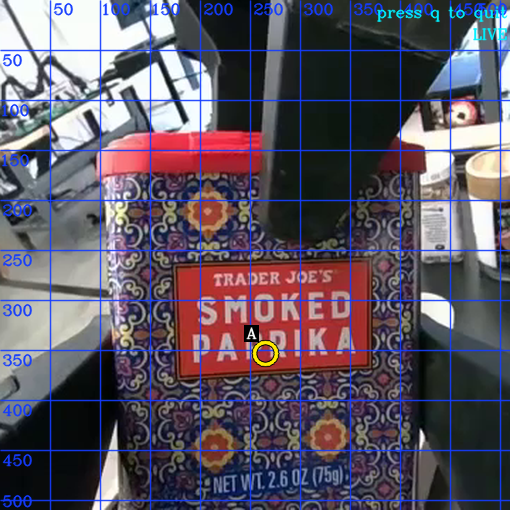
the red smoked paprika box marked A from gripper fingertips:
0.025 metres.
